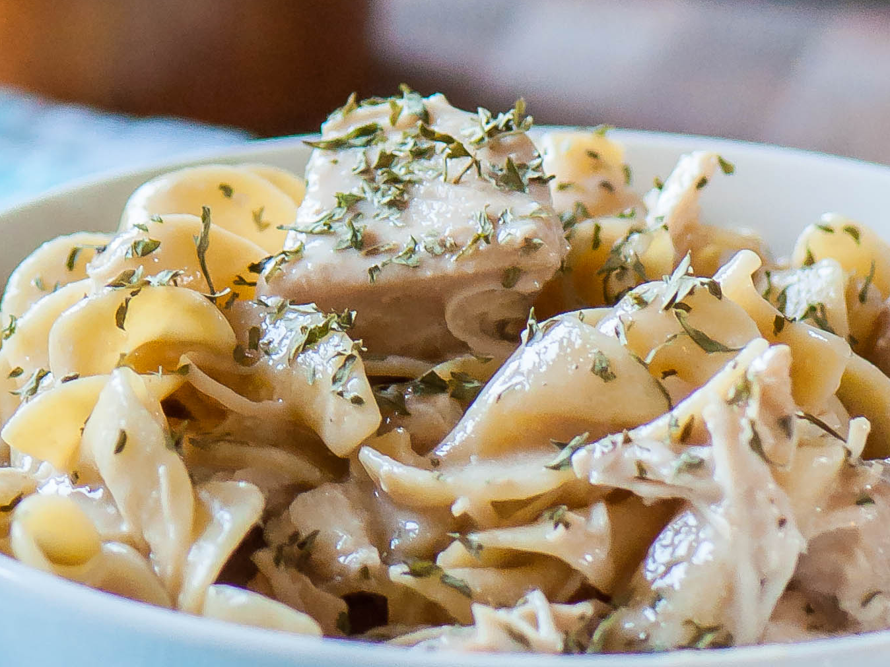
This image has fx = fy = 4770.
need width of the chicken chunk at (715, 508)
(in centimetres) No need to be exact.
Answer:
~3 cm.
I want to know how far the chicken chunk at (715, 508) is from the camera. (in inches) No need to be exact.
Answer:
~22 in.
